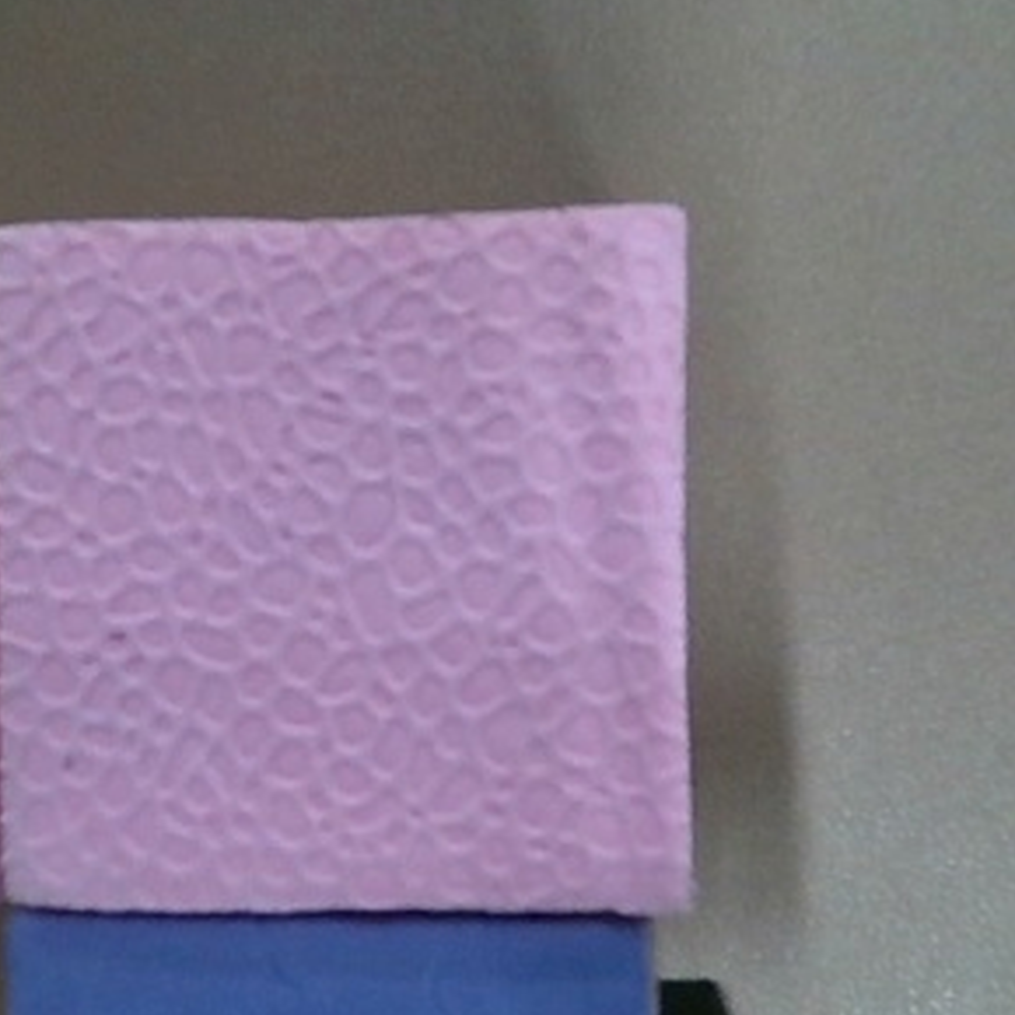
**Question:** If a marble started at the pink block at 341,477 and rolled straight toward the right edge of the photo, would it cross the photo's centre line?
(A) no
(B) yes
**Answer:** (B) yes

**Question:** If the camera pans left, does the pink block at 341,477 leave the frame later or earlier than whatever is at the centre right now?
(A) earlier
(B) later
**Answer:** (B) later

